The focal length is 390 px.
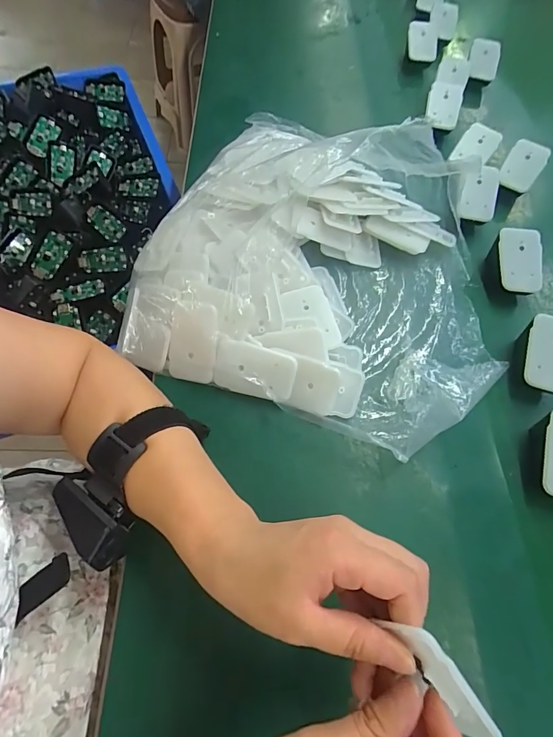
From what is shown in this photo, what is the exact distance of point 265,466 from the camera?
0.331 metres

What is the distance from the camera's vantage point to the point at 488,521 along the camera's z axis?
30.2cm

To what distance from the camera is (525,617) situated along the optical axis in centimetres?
28.1

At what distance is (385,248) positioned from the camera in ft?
1.378

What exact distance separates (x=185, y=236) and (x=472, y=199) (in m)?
0.313

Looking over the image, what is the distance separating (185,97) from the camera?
46.83 inches

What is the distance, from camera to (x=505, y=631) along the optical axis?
0.278m

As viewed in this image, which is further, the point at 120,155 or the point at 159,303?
the point at 120,155

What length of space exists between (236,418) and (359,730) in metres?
0.215

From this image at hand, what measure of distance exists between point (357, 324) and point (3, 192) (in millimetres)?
549

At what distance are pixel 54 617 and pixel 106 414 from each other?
0.151 m

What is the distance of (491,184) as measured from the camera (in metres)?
0.436

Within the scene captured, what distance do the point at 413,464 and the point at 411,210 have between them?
267mm

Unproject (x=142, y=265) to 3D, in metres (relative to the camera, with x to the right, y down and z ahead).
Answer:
(-0.129, -0.100, 0.379)

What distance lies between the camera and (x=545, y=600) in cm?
28.6

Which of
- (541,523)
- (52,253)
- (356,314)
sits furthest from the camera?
(52,253)

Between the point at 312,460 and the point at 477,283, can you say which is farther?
the point at 477,283

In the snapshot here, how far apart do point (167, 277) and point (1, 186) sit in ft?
1.372

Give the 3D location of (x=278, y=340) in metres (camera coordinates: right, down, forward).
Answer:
(0.002, -0.024, 0.339)

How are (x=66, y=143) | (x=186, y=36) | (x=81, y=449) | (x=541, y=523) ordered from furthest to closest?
(x=186, y=36)
(x=66, y=143)
(x=541, y=523)
(x=81, y=449)

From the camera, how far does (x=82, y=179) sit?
571mm

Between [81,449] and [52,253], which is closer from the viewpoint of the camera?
[81,449]

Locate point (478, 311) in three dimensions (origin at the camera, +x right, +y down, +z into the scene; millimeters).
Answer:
(206, -58, 400)
